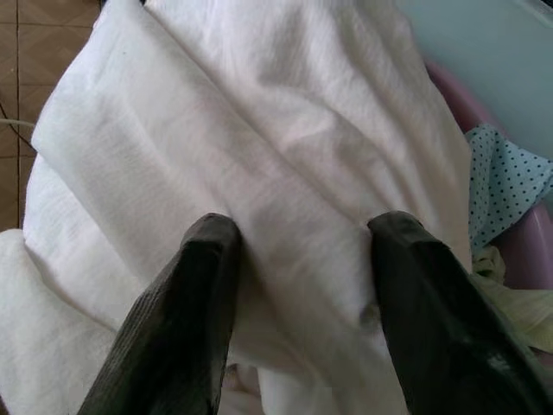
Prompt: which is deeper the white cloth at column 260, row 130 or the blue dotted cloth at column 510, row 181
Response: It would be the blue dotted cloth.

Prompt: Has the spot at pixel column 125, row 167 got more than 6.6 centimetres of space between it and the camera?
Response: Yes.

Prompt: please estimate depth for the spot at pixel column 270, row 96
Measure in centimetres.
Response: Depth: 11.5 centimetres.

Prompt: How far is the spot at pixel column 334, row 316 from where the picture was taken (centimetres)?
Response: Roughly 8.5 centimetres.

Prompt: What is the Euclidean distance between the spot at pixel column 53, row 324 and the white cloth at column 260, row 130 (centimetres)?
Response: Close to 9.0 centimetres.

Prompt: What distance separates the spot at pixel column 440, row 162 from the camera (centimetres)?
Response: I'd estimate 13.4 centimetres.

